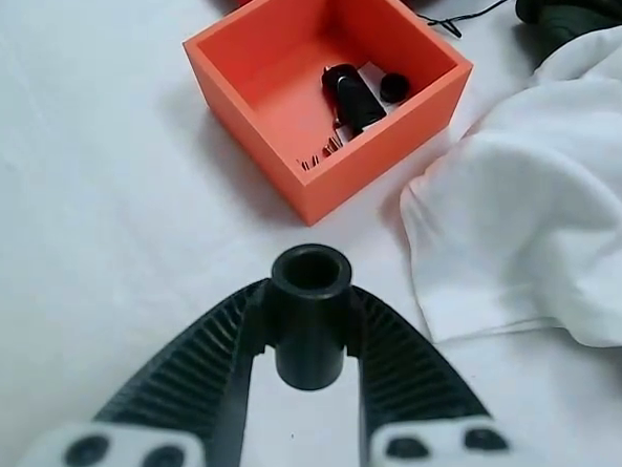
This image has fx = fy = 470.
Let me know the depth of the sleeve at x=309, y=337. (in cm) 12.5 cm.
Roughly how far is the spot at pixel x=513, y=231 from the spot at pixel x=450, y=209 in the actual scene in cm? 2.9 cm.
What is the distance between the camera and the spot at pixel x=251, y=230 in cm? 24.5 cm.
How much more remote from the camera is the spot at pixel x=148, y=171 than the spot at pixel x=470, y=354 in cm? 4.2 cm.
need distance the spot at pixel x=277, y=460 to the sleeve at x=309, y=337
(in cm) 11.0 cm.
Say the depth of the spot at pixel x=513, y=231. (in cm) 21.2 cm.
